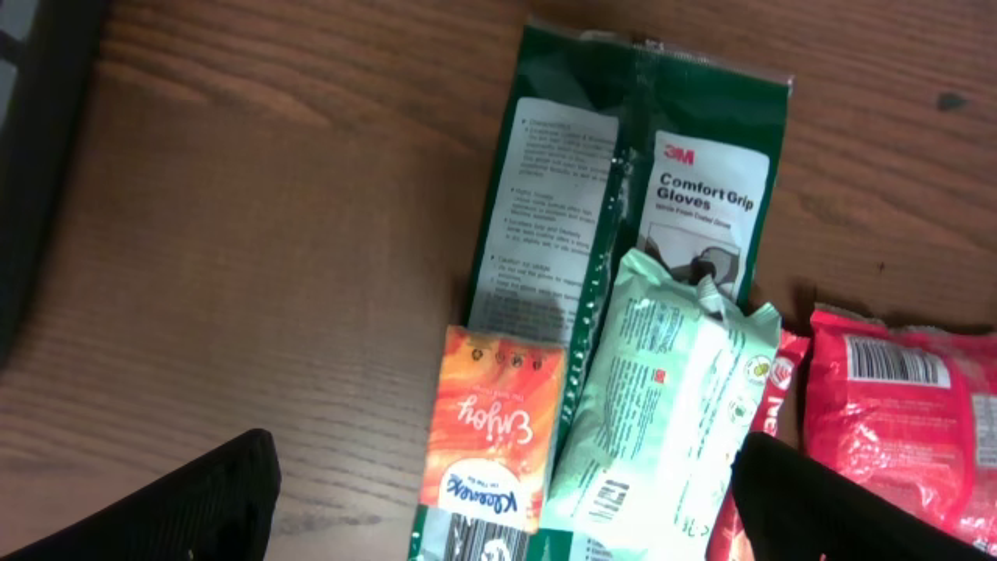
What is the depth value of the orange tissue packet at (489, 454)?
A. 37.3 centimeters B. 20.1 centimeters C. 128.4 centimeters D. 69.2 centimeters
B

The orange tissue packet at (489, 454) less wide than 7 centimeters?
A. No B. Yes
B

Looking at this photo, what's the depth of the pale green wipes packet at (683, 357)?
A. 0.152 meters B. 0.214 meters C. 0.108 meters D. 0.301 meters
B

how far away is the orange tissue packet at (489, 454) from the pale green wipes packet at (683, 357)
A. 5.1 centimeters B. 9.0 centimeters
B

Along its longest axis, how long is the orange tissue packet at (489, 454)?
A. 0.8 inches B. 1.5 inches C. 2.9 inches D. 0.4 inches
C

